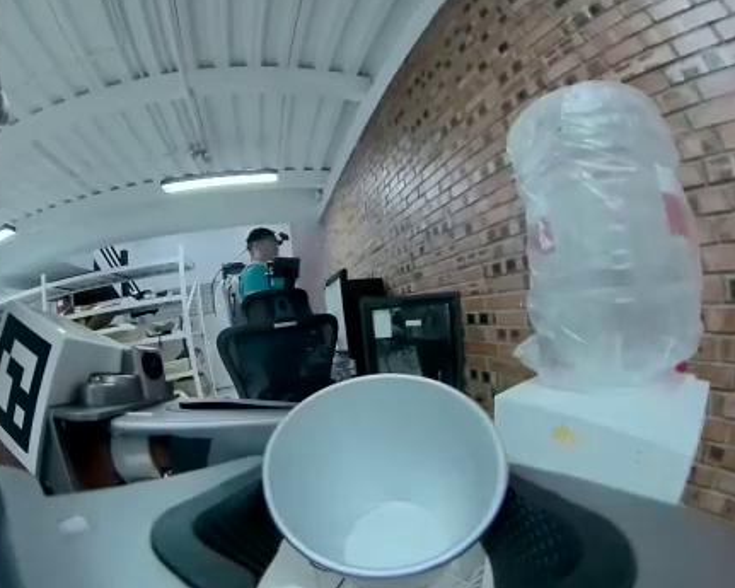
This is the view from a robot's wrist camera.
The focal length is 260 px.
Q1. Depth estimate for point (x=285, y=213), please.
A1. 133.6 inches.

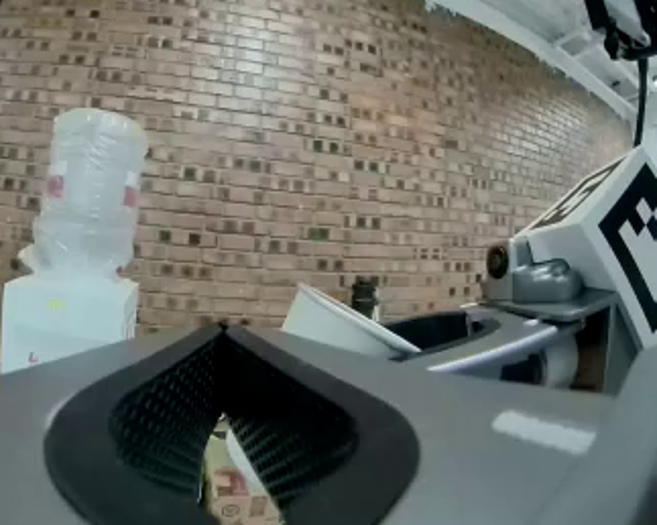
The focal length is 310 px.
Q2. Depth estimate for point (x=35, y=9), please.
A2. 22.3 inches.

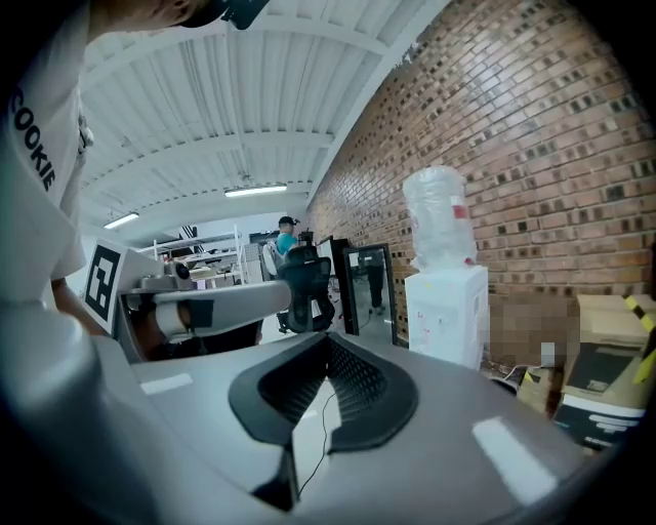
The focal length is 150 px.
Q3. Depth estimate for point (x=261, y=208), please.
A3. 134.8 inches.

